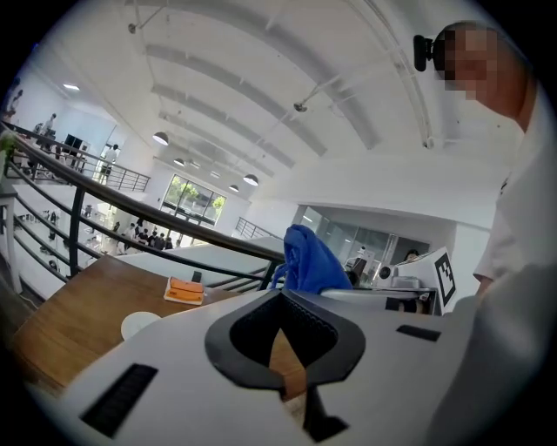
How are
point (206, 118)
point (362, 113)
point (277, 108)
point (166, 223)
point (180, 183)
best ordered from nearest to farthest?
1. point (166, 223)
2. point (362, 113)
3. point (277, 108)
4. point (206, 118)
5. point (180, 183)

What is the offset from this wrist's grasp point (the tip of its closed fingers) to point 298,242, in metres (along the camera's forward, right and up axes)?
(0.022, 0.013, 0.036)

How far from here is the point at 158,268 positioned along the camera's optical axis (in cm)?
163.8

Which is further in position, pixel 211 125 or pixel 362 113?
pixel 211 125

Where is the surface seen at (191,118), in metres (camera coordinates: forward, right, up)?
(3.393, -3.107, 3.841)

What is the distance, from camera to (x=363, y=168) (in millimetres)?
2381

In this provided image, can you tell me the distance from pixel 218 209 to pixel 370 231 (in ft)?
22.647

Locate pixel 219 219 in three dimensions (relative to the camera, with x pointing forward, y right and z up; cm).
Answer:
(668.1, -312.5, 31.2)

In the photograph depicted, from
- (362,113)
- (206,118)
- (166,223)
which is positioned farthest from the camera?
(206,118)

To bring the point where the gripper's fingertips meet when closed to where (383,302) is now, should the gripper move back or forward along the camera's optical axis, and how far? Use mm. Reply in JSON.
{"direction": "back", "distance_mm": 24}

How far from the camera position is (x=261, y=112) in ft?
9.088

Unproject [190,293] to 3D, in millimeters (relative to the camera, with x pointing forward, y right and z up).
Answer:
(462, -374, -286)

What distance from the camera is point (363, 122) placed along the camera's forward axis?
6.205 feet

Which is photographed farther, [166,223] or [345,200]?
[345,200]

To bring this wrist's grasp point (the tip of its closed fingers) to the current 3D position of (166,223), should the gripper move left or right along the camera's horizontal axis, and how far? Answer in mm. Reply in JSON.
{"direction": "left", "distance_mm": 607}

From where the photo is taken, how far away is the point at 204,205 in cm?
657.2

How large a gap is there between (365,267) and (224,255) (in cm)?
371.5

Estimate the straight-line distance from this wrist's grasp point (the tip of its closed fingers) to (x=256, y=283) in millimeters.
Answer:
2966

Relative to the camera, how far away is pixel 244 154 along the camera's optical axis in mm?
4901

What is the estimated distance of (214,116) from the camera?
10.245 feet

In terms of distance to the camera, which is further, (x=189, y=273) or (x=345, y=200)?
(x=345, y=200)

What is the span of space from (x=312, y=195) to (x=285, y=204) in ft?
4.499

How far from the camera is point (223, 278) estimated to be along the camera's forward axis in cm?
233.7

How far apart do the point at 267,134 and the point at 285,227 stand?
9.573 ft

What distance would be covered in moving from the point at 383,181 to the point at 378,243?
210.0 centimetres

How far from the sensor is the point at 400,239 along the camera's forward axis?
9.271ft

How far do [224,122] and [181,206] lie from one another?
519.3 cm
